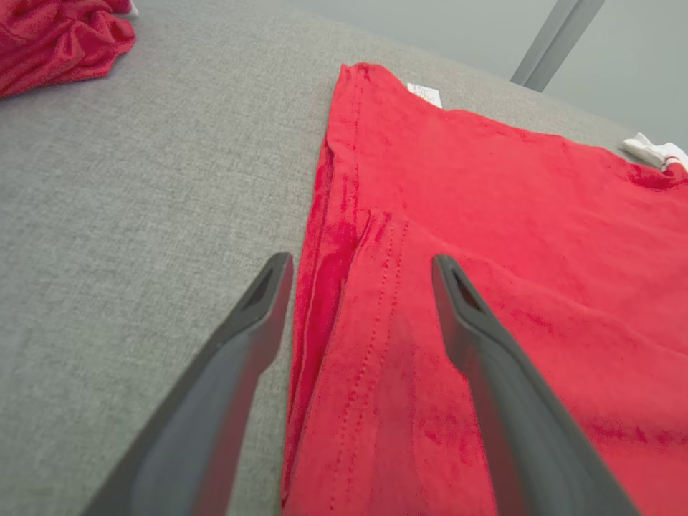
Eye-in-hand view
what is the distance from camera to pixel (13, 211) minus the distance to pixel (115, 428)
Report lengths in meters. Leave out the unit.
0.024
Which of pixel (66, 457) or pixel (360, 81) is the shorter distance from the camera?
pixel (66, 457)
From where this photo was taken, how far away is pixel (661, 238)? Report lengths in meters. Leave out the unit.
0.217
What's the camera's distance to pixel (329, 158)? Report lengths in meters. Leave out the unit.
0.179
